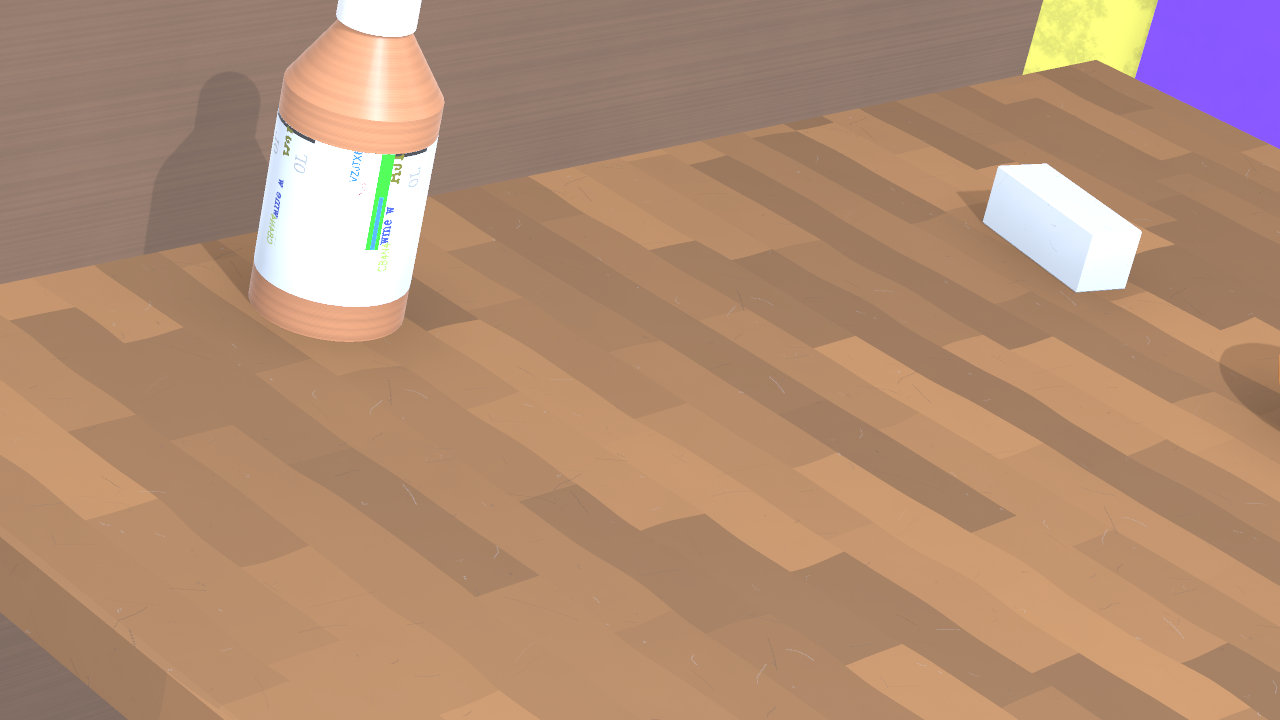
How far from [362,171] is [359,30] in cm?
5.1

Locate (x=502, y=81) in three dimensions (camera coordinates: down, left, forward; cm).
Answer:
(-12.5, 6.2, 134.9)

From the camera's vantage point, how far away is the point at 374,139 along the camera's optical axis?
3.593ft

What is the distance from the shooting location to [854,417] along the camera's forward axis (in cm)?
116.4

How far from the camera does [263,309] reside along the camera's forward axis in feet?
3.726

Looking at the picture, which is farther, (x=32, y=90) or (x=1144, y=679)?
(x=32, y=90)

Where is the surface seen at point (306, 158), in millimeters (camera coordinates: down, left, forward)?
(-74, 123, 1102)

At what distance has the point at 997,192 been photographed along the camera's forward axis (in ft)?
4.458

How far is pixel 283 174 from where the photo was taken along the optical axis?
1112 mm

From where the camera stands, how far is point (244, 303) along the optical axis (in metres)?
1.144

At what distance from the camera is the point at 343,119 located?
1091 millimetres

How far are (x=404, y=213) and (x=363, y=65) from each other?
0.060m

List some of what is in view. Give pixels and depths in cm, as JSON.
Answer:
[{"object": "bottle", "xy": [348, 177], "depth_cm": 110.1}]

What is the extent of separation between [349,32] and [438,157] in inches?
9.72

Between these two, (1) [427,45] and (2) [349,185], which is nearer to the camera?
(2) [349,185]

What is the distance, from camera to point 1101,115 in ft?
5.032

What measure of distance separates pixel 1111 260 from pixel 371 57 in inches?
15.21

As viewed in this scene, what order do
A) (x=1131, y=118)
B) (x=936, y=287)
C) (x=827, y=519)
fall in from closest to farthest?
(x=827, y=519) < (x=936, y=287) < (x=1131, y=118)
